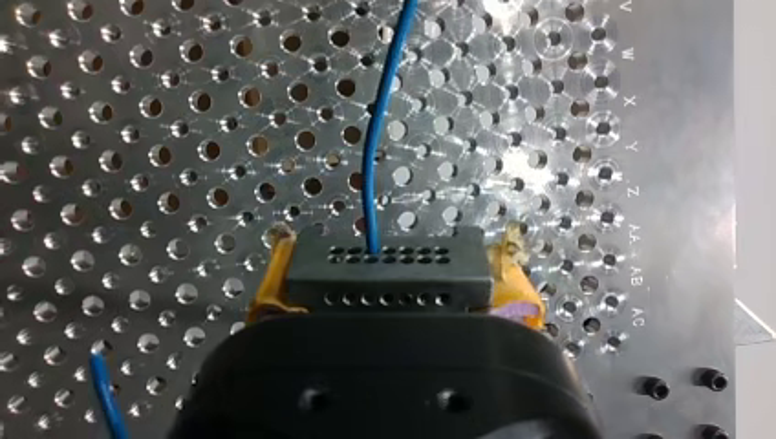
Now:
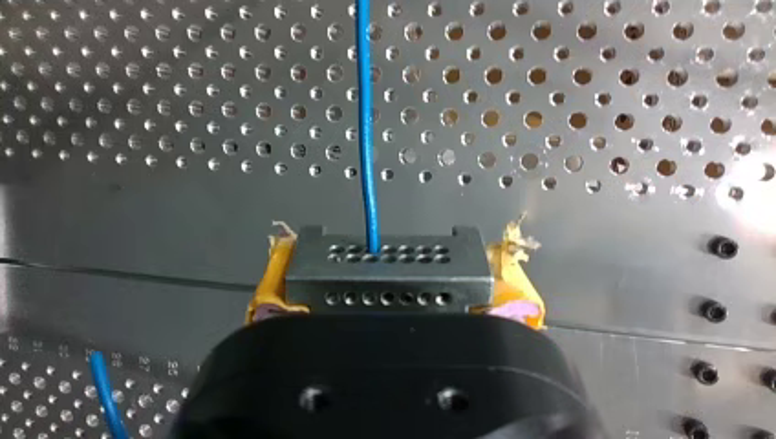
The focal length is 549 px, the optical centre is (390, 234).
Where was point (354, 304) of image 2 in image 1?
moved
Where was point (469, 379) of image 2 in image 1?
on the gripper
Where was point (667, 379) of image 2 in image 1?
out of view
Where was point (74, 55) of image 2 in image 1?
out of view
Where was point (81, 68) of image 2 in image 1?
out of view
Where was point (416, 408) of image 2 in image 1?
on the gripper
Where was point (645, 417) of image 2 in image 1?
out of view
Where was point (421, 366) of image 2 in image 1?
on the gripper
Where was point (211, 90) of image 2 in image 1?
out of view
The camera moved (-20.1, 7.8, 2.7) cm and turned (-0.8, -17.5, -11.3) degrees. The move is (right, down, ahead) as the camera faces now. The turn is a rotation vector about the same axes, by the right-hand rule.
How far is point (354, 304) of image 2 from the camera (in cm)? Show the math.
Same point in image 1: it moved, so can't triangulate
Estimated depth: about 11.2 cm
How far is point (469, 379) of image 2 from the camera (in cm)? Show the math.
Same point in image 1: it moves with the camera, so can't triangulate
Estimated depth: about 7.7 cm
